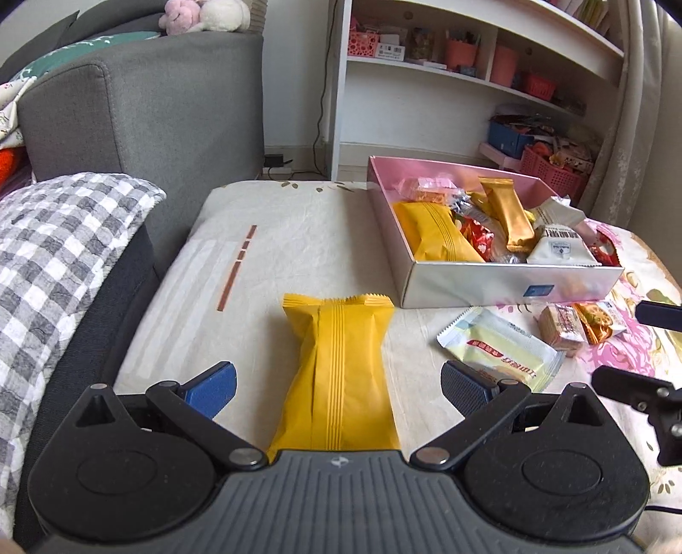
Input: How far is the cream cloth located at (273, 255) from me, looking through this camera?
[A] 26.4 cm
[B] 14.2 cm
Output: A
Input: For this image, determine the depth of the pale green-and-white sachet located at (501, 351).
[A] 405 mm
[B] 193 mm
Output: B
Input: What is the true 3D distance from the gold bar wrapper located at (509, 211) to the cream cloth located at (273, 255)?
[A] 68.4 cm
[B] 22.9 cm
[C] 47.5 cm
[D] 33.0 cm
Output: B
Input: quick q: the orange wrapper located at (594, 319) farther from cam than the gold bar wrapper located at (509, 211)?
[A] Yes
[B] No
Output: B
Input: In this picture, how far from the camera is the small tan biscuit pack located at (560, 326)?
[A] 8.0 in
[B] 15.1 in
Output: A
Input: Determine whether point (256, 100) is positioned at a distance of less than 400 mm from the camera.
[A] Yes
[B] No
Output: B
